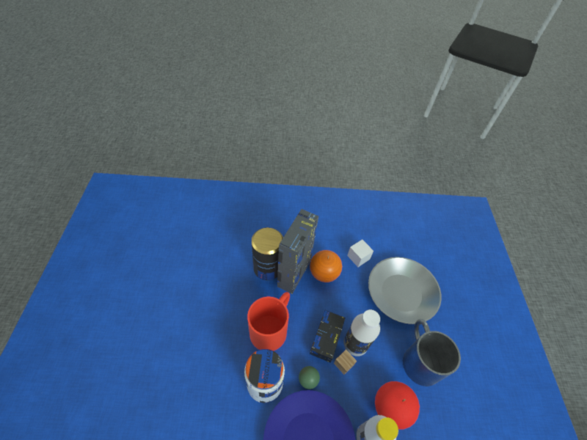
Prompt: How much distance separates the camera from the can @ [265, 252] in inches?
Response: 28.2

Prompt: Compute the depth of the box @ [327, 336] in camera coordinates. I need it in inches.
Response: 28.1

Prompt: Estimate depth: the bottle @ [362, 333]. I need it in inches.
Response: 25.2

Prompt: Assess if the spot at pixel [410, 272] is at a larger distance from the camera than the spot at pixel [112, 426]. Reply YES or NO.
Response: YES

